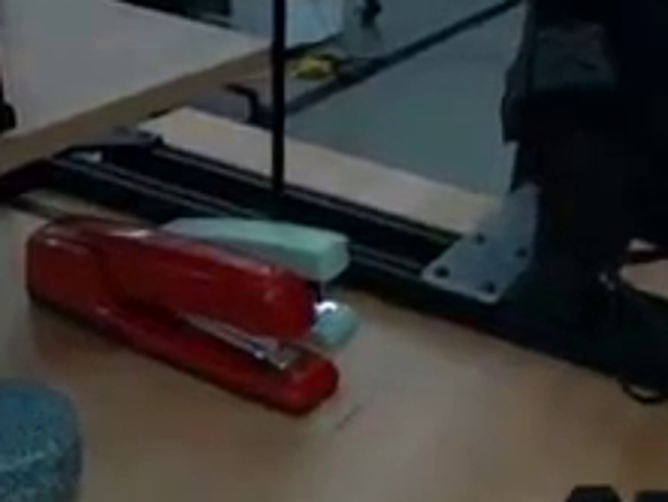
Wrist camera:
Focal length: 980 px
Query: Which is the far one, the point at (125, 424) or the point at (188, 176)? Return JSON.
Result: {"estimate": "point at (188, 176)"}
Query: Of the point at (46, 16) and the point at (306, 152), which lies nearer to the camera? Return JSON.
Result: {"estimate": "point at (46, 16)"}
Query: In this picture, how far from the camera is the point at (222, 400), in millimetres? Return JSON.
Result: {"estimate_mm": 513}
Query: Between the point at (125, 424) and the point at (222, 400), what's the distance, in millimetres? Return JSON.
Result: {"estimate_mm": 48}
